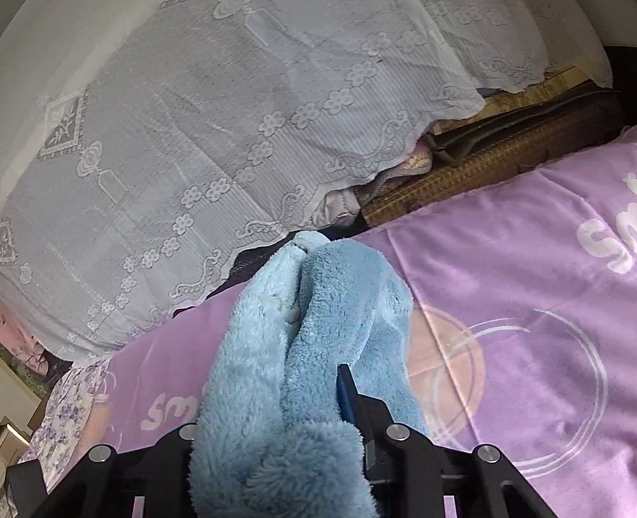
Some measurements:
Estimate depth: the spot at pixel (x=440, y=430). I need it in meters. Approximately 0.185 metres.
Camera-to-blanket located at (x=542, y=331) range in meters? Approximately 0.197 metres.
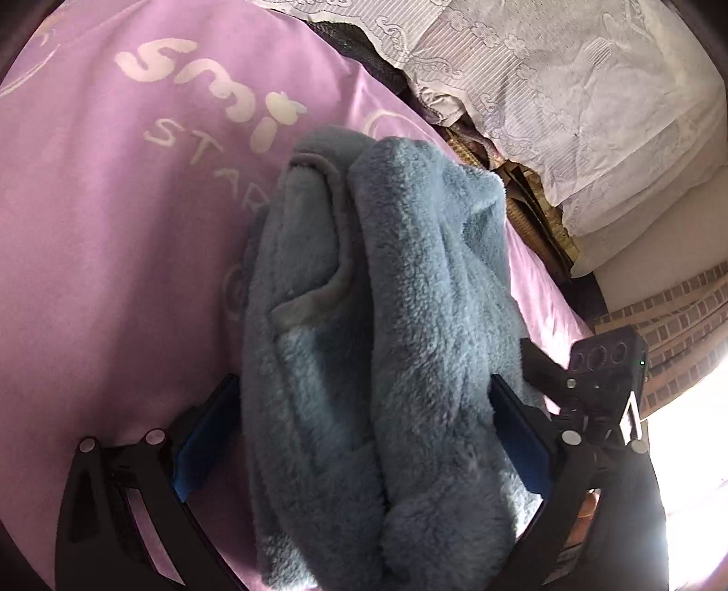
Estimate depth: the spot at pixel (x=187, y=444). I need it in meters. Approximately 0.062 metres.
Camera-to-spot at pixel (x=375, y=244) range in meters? Approximately 0.085 metres.
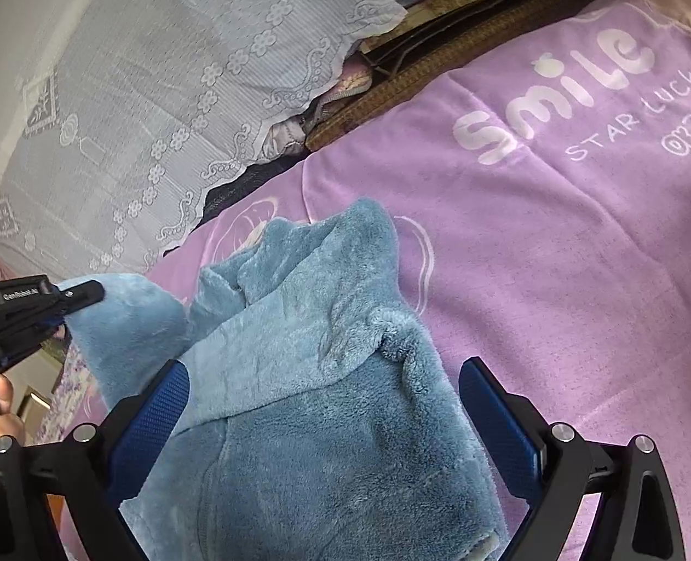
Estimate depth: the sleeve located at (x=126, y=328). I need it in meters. Approximately 0.237 metres.
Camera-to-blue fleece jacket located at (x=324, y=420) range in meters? Approximately 0.184 metres.
